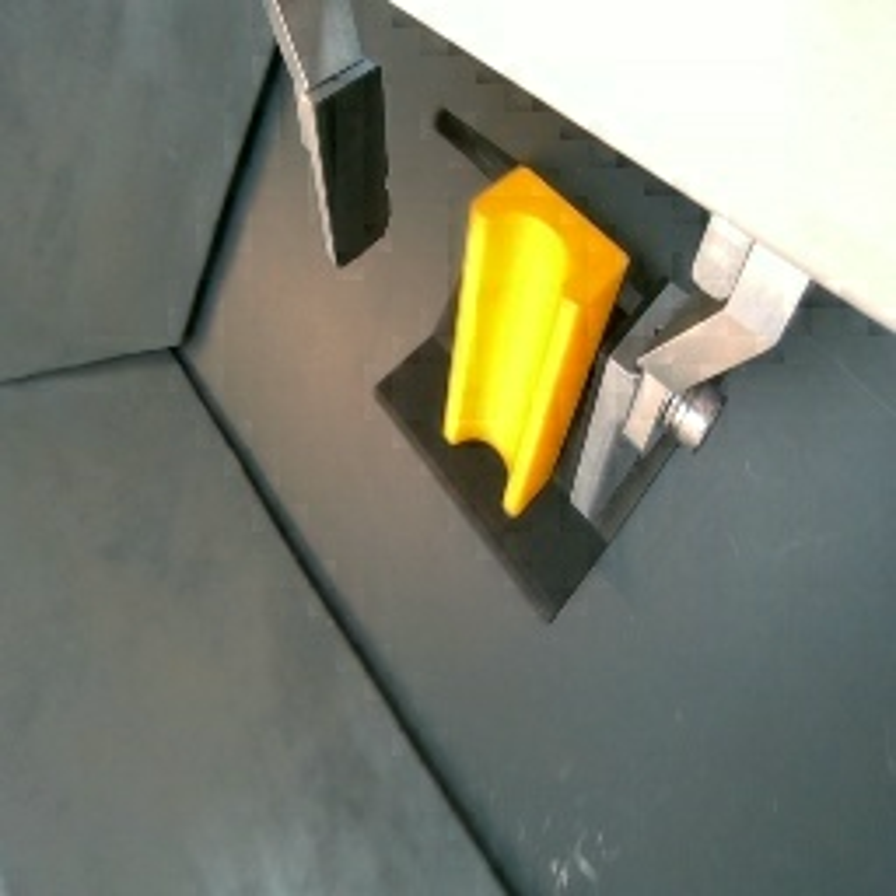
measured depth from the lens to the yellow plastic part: 0.192 m
